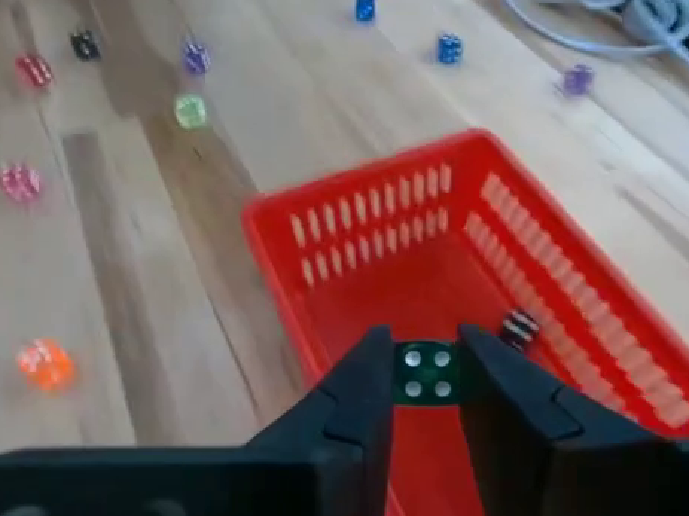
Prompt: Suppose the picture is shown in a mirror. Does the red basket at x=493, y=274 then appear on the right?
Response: No.

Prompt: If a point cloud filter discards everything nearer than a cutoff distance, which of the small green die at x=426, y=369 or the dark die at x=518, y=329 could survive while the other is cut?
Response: The dark die.

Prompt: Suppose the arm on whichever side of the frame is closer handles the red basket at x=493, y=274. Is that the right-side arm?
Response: Yes.

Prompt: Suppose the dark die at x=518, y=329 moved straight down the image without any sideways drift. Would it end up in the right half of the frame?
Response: Yes.

